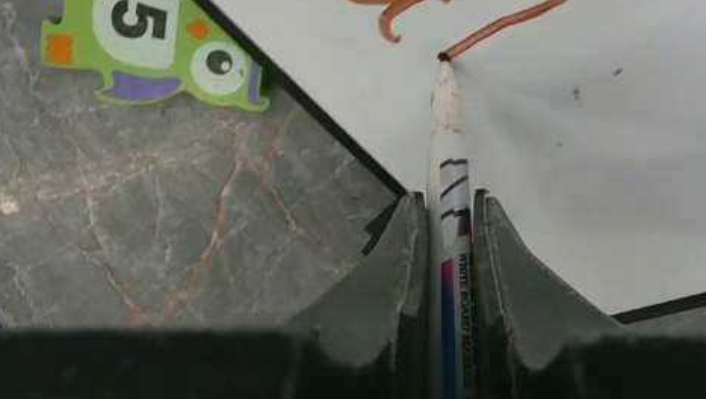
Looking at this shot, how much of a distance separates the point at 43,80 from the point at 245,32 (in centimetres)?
7.4

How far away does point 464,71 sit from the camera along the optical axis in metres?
0.18

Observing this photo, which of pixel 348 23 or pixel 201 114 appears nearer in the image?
pixel 348 23

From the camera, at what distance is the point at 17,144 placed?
23.8cm

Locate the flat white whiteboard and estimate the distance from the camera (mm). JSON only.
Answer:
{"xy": [702, 136], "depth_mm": 159}

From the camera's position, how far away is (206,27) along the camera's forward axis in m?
0.21

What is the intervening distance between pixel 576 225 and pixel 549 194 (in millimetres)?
15

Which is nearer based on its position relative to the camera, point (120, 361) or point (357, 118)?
point (120, 361)

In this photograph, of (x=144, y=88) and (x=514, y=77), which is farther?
(x=144, y=88)

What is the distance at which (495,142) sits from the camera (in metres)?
0.19

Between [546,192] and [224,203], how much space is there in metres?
0.12

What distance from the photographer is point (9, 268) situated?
251mm

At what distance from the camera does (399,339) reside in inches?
2.84

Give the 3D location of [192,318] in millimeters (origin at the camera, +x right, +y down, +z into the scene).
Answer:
(-58, 43, 262)

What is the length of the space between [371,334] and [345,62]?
0.14 meters

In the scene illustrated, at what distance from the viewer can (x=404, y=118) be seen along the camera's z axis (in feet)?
0.67

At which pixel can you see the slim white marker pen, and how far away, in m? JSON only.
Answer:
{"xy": [445, 127], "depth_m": 0.151}

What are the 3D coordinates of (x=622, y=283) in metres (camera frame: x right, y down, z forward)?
(0.091, 0.029, 0.212)

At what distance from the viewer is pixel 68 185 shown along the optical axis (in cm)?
24.4
